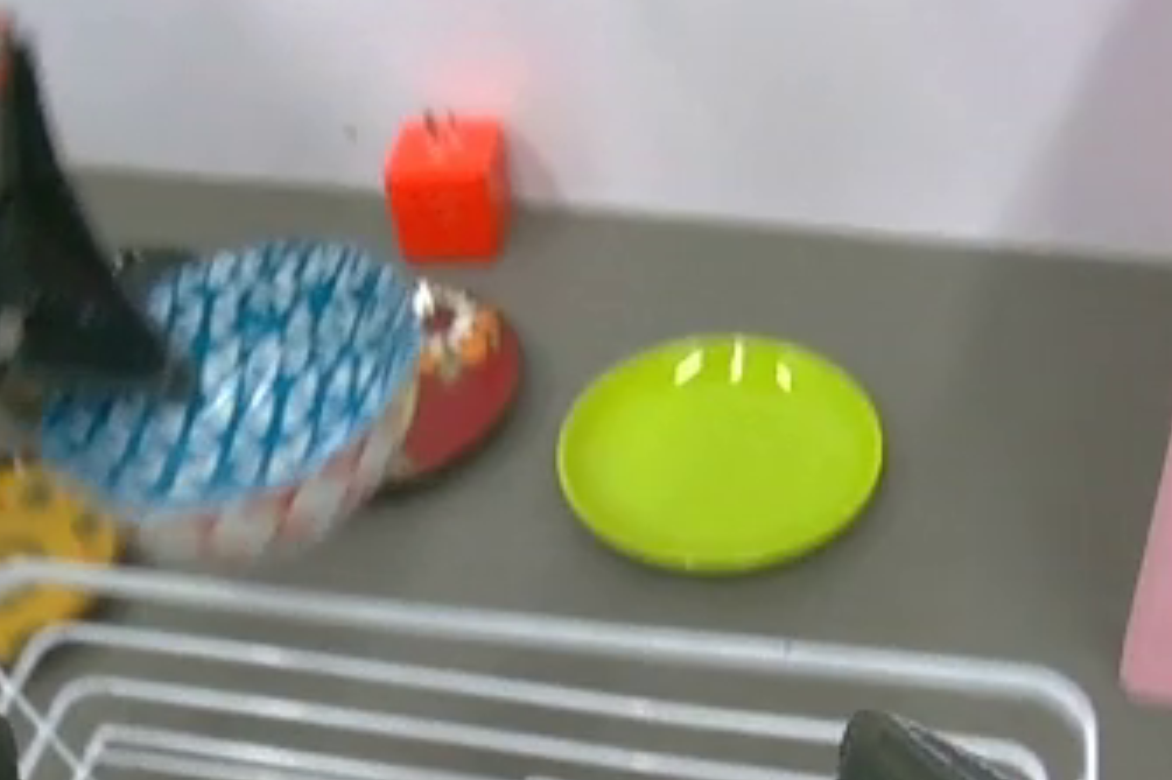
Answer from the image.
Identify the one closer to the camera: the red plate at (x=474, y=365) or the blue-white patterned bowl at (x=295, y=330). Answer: the blue-white patterned bowl
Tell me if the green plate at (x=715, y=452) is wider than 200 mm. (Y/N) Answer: N
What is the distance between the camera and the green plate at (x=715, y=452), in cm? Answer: 66.3 cm
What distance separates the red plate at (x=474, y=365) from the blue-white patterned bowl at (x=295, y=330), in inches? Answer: 12.0 in
